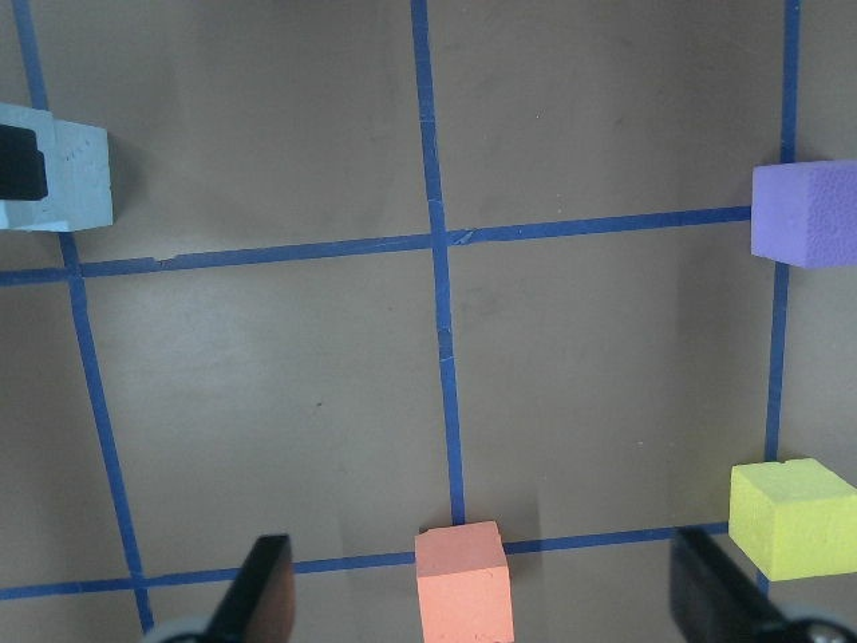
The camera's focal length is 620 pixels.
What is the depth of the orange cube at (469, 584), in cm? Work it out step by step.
Real size ≈ 6.0 cm
Edge pixels: (418, 588), (508, 581)
Size in pixels = √((508 − 418)² + (588 − 581)²) = 90 px
Depth = focal length × real size / size in pixels = 620 × 6.0 / 90 = 41.3 cm
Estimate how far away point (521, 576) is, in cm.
47.8
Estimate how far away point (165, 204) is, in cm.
40.4
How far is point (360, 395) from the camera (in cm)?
43.9
